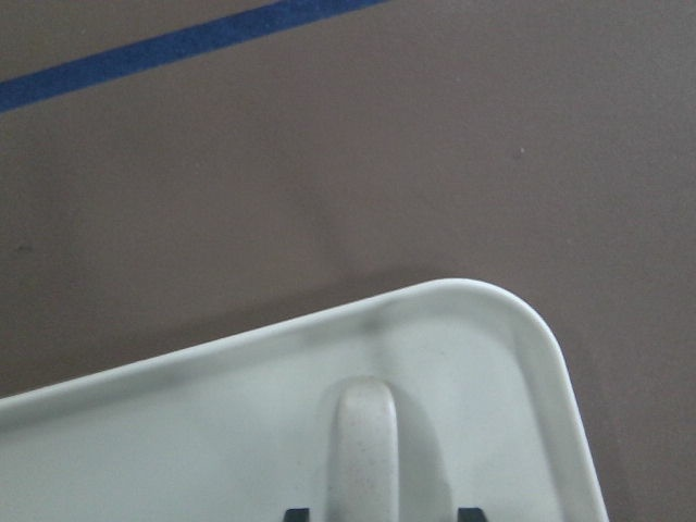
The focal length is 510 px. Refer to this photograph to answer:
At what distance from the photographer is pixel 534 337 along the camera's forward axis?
158 mm

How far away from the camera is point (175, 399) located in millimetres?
160

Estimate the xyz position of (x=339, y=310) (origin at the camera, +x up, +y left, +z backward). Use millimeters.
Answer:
(-15, 3, -159)

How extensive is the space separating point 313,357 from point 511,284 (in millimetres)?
69

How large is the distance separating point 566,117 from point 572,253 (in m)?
0.045

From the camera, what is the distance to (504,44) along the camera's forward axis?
0.554ft

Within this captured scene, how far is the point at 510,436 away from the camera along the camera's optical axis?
0.161 meters

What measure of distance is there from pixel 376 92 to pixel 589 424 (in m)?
0.129

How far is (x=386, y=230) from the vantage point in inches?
6.53

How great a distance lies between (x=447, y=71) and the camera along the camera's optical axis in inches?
6.62

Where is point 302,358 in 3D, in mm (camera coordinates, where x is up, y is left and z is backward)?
(-30, 15, -161)

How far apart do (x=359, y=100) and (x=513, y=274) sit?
0.251ft

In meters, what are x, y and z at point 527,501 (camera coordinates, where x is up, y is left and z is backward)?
(-0.076, -0.057, -0.160)

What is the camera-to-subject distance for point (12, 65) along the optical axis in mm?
166

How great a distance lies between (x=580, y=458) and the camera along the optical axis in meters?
0.158

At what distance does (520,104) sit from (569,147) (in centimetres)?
2.1

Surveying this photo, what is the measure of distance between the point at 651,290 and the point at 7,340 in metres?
0.211

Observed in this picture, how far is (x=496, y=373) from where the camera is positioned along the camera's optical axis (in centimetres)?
16.2
